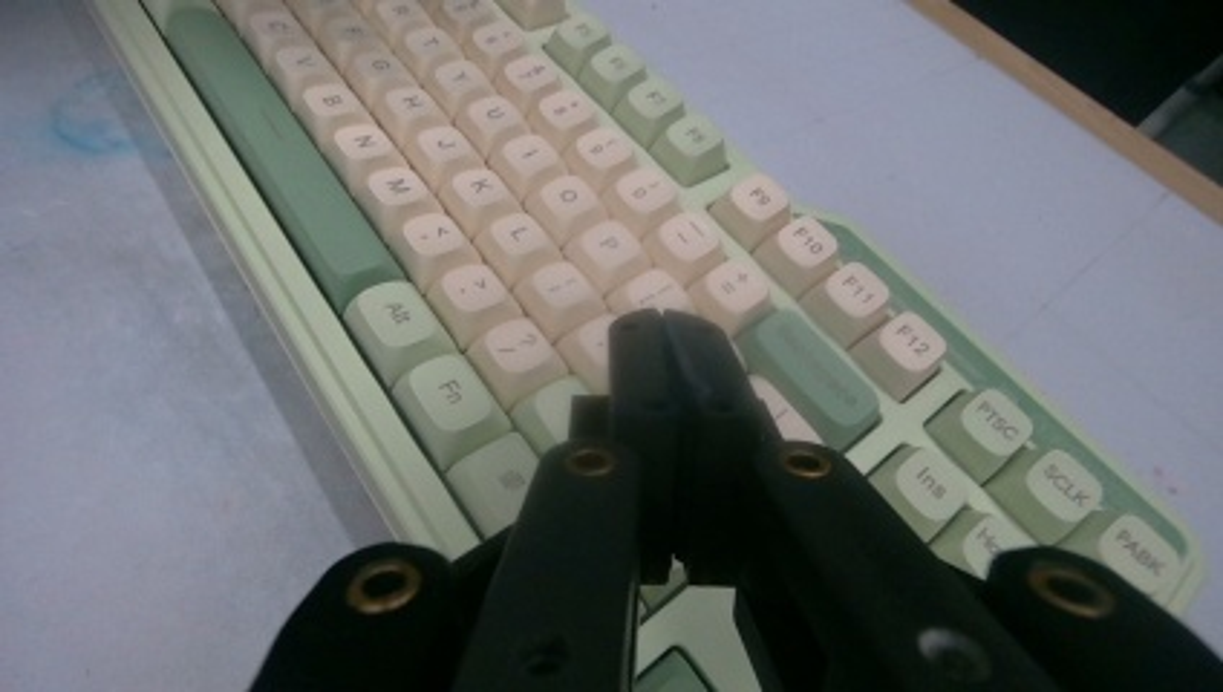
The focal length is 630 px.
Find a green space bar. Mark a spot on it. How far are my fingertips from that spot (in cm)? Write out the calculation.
Where the fingertips would meet: at (659, 382), depth: about 11.2 cm
Green space bar: at (338, 243), depth: about 14.9 cm
Forward = object depth - fingertip depth = 14.9 - 11.2 = 3.7 cm
Right of the fingertips: about -7.4 cm
Down from the fingertips: about -3.1 cm
Straight-line distance = sqrt(forward^2 + right^2 + down^2) = sqrt(3.7^2 + (-7.4)^2 + (-3.1)^2) = 8.8 cm
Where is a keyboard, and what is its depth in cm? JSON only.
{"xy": [474, 188], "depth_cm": 16.6}
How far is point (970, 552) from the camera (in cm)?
13.1
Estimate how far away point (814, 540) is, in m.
0.061
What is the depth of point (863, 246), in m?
0.186
